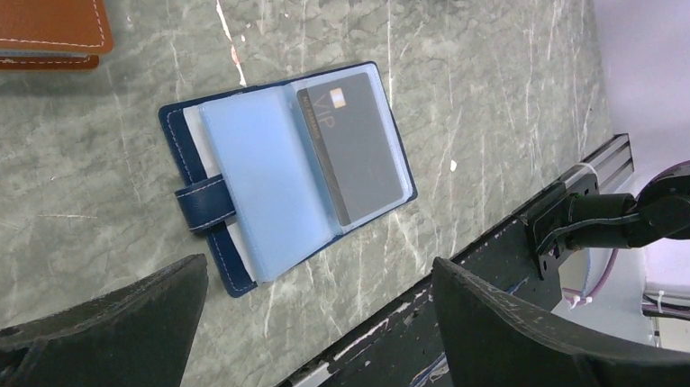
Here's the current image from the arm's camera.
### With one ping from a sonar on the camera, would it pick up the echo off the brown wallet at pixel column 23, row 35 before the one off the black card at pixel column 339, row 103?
yes

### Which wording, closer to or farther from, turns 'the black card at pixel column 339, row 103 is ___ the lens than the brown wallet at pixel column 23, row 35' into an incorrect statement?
closer to

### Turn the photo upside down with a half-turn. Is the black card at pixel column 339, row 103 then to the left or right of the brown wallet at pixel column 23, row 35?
left

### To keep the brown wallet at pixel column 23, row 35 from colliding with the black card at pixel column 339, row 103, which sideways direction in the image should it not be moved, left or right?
right

